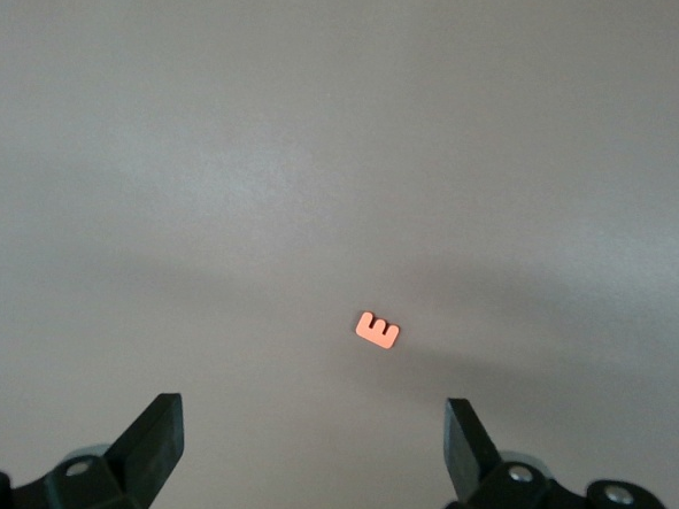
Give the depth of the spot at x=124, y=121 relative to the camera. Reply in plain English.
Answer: That's 14.9 in.
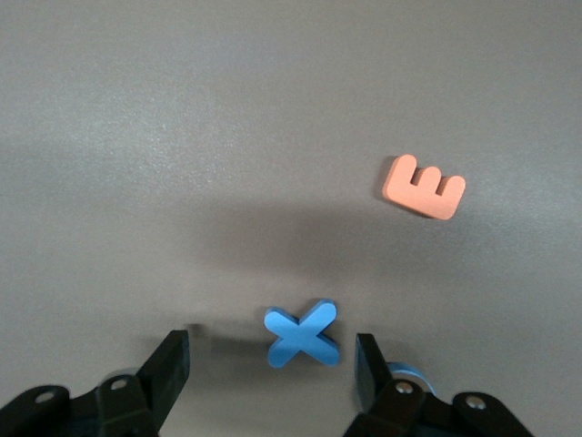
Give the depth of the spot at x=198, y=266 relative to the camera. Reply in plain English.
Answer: That's 6.2 in.
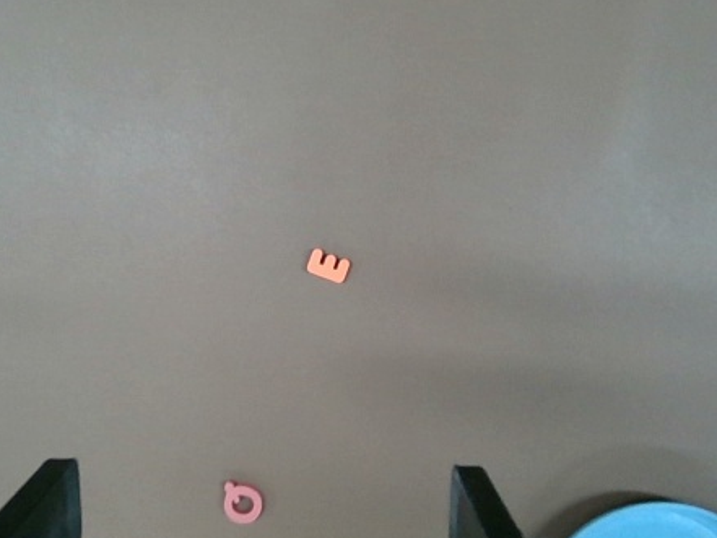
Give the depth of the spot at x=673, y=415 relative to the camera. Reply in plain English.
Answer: That's 21.5 in.
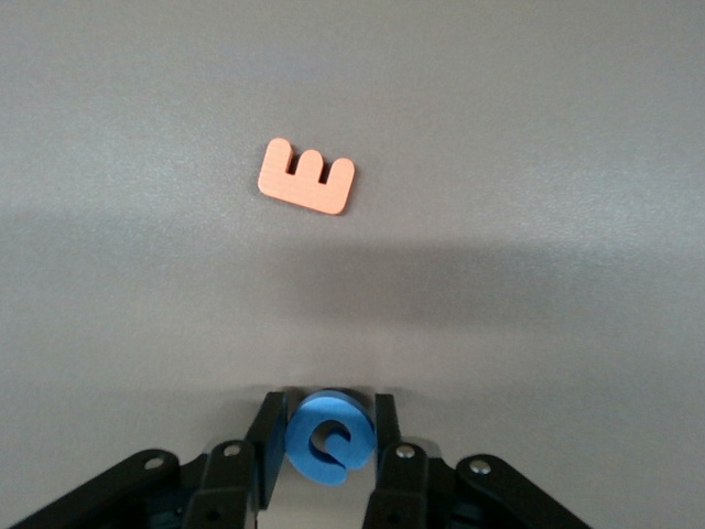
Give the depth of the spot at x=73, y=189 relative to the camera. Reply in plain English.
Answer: That's 6.1 in.
